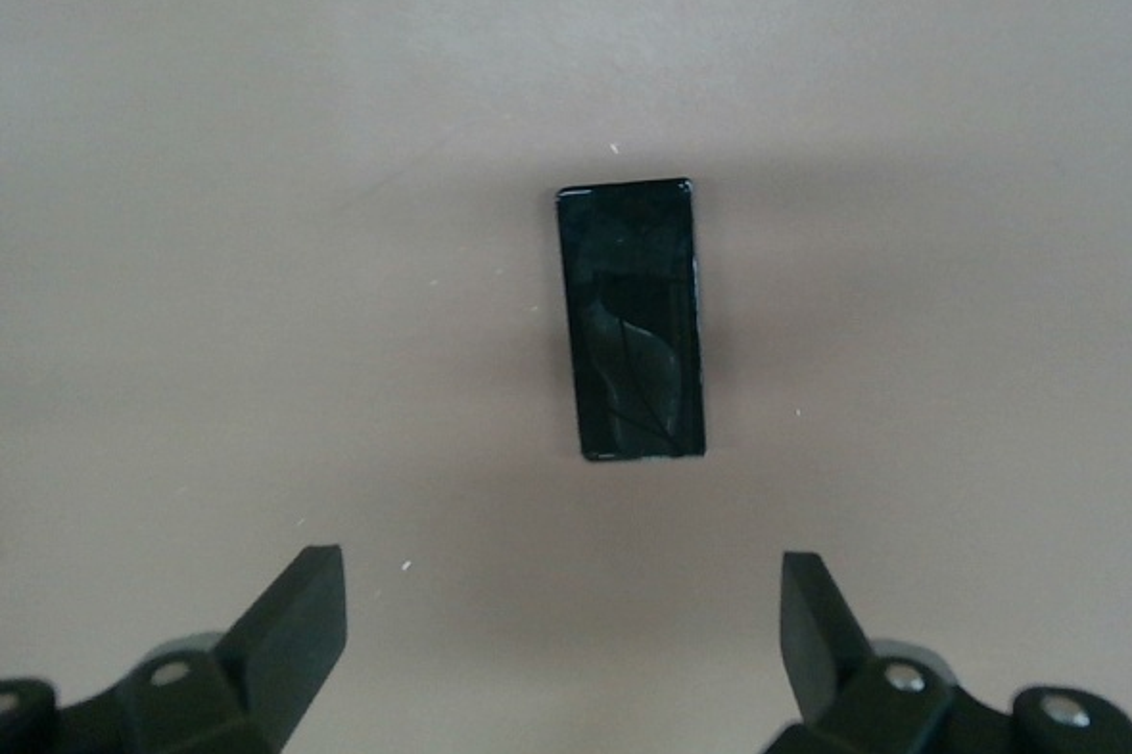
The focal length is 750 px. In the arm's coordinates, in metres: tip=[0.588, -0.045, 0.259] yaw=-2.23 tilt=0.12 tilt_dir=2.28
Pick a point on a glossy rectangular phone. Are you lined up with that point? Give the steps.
Glossy rectangular phone: at (632, 321)
Spot straight below the gripper: (605, 301)
Gap right in the picture: about 0.014 m
Gap up in the picture: about -0.012 m
Picture right, in the arm's axes = (cos(yaw), sin(yaw)) = (cos(-2.23), sin(-2.23)) = (-0.612, -0.790)
Picture up, in the arm's axes = (-sin(yaw), cos(yaw)) = (0.790, -0.612)
Move = gap right * picture right + gap up * picture up = 0.014 * (-0.612, -0.790) + (-0.012) * (0.790, -0.612) = (-0.018, -0.004) m
Goal = tip + move = (0.588, -0.045) + (-0.018, -0.004) = (0.570, -0.049) m
Distance to move = sqrt((-0.018)^2 + (-0.004)^2) = 0.018 m
Lined up (within 0.02 m)? 0.018 < 0.02, so yes
